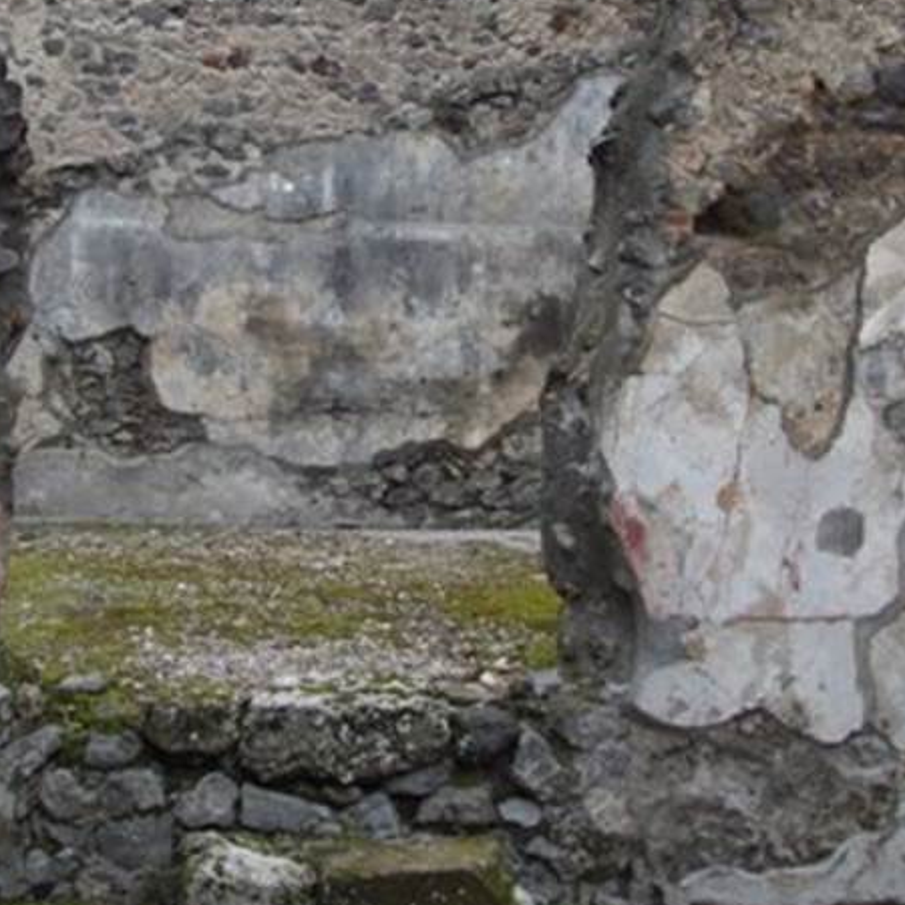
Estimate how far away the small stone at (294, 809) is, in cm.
373.4
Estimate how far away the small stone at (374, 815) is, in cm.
375.8
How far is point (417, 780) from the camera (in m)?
3.787
